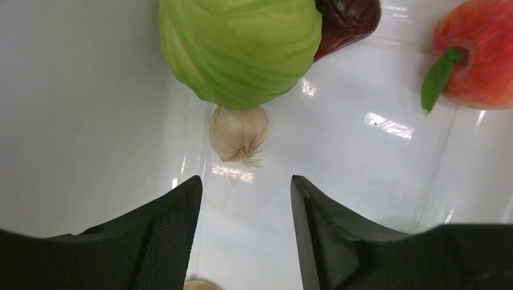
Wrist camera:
Q1. Tell me whether the beige garlic bulb @ column 228, row 141 is left or right of the end effector.
A1. Left

Q2. Question for the scene: gripper goes 0.02m ahead in its facing direction — is the beige garlic bulb @ column 228, row 141 still beyond it? (Y/N)
A2. Y

Q3. The pale green cabbage-like toy @ column 241, row 43: nearer than 0.1m to the end effector's fingertips? (Y/N)
A3. Y

